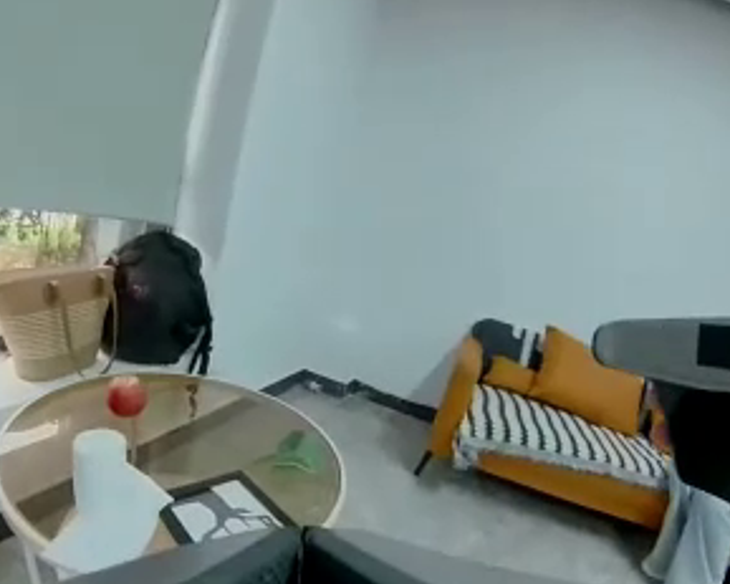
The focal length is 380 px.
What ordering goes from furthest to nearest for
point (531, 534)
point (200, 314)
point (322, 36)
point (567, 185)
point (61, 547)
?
1. point (567, 185)
2. point (322, 36)
3. point (531, 534)
4. point (200, 314)
5. point (61, 547)

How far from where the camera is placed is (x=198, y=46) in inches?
45.58

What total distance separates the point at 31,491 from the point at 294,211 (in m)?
1.45

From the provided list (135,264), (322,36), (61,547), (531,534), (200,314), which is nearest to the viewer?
(61,547)

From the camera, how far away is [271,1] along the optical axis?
1154 mm

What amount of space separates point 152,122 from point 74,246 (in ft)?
1.52

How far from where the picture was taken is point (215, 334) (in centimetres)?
130.8

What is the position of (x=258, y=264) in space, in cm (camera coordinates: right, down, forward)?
(-41.4, -11.6, 147.6)

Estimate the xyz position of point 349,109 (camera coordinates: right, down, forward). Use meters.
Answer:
(-0.059, -0.952, 1.953)

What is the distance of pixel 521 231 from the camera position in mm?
1987

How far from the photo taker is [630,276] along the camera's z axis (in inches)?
72.60

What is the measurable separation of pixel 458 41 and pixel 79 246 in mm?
2137

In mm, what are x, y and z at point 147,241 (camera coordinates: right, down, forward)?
(-616, -160, 996)

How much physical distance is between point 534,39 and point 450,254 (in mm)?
1278

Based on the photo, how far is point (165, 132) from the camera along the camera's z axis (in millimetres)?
1128

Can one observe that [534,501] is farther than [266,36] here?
Yes

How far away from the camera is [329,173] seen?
1.91 metres

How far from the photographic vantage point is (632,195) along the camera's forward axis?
1.83 metres

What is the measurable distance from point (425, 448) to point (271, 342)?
922 millimetres

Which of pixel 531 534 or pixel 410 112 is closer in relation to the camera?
pixel 531 534

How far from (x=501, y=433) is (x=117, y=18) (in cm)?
184.0

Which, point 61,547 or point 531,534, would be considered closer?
point 61,547

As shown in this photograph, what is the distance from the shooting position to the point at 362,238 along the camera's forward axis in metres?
2.20
